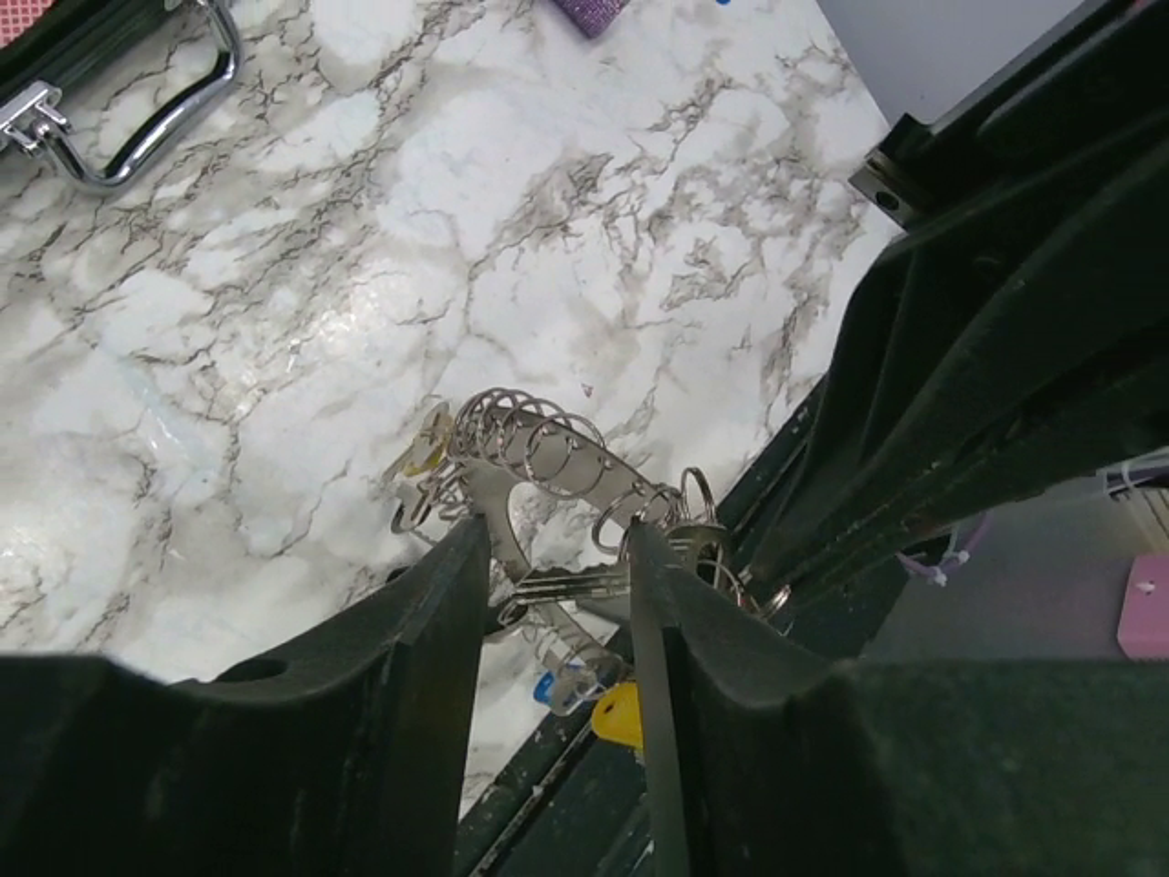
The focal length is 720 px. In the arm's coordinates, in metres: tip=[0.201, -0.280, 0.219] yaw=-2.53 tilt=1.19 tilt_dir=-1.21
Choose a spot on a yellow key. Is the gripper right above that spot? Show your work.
Yellow key: at (618, 711)
Going straight down, the gripper lands at: (339, 582)
Gap right in the picture: about 0.069 m
Gap up in the picture: about -0.047 m
Picture right, in the arm's axes = (cos(yaw), sin(yaw)) = (cos(-2.53), sin(-2.53)) = (-0.819, -0.574)
Picture up, in the arm's axes = (-sin(yaw), cos(yaw)) = (0.574, -0.819)
Move = gap right * picture right + gap up * picture up = 0.069 * (-0.819, -0.574) + (-0.047) * (0.574, -0.819) = (-0.083, -0.001) m
New position = tip + move = (0.201, -0.280) + (-0.083, -0.001) = (0.118, -0.281) m
Distance to move = sqrt((-0.083)^2 + (-0.001)^2) = 0.083 m
Lined up (within 0.02 m)? 0.083 >= 0.02, so no
